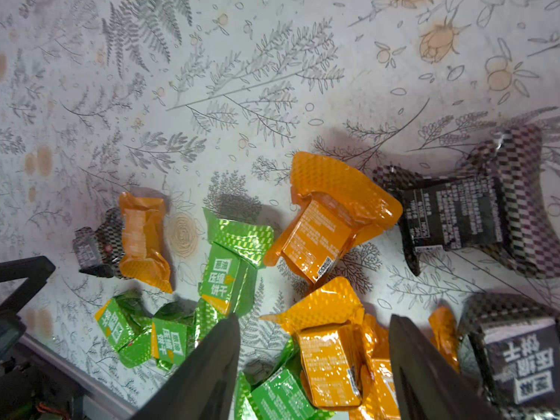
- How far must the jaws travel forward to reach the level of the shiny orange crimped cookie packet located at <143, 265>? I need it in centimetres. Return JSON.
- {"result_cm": 11.5}
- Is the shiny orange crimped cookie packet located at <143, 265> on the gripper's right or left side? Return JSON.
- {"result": "left"}
